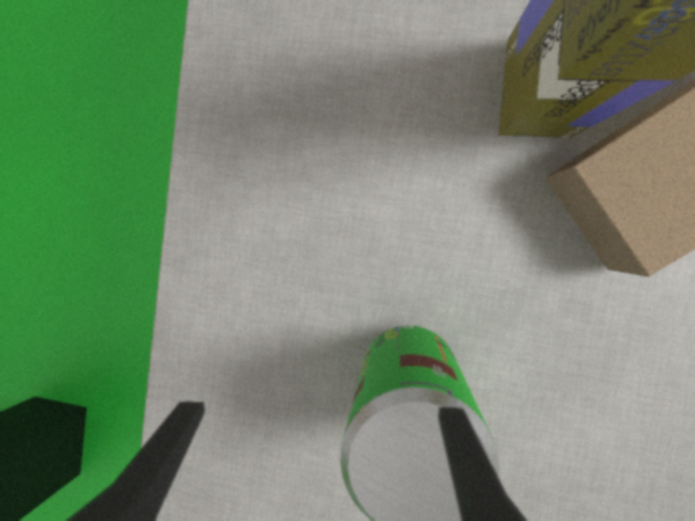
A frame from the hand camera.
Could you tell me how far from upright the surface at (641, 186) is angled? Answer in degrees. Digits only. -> 90
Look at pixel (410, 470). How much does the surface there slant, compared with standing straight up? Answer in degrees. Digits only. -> 90
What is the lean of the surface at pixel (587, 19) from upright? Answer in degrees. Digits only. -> 0
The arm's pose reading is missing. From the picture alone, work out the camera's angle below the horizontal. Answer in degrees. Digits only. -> 82
